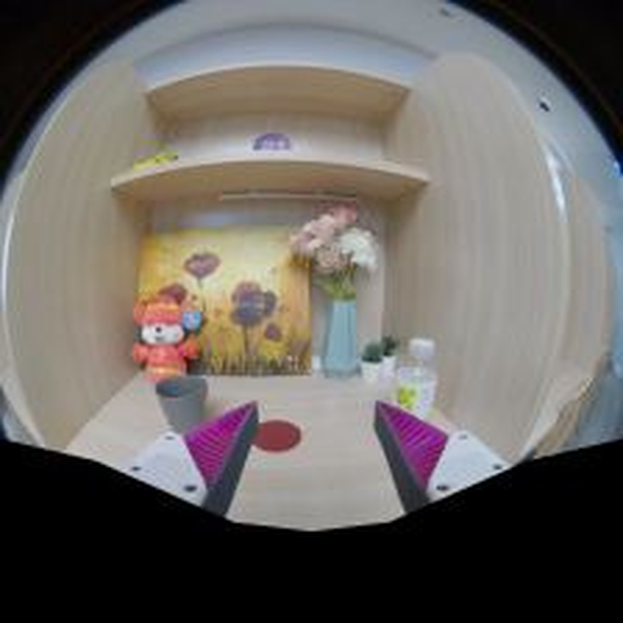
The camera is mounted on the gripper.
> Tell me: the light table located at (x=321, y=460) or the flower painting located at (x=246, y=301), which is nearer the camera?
Looking at the light table located at (x=321, y=460) and the flower painting located at (x=246, y=301), what sits nearer the lens is the light table.
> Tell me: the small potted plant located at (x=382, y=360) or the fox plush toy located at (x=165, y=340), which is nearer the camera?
Looking at the small potted plant located at (x=382, y=360) and the fox plush toy located at (x=165, y=340), what sits nearer the lens is the fox plush toy.
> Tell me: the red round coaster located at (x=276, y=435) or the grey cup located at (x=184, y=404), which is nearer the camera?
Looking at the red round coaster located at (x=276, y=435) and the grey cup located at (x=184, y=404), what sits nearer the lens is the grey cup.
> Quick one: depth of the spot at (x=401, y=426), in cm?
From where the picture was taken, the spot at (x=401, y=426) is about 12 centimetres away.
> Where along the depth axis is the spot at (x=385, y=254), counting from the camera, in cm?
The distance between the lens and the spot at (x=385, y=254) is 72 centimetres.
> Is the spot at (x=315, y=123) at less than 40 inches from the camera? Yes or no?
Yes.
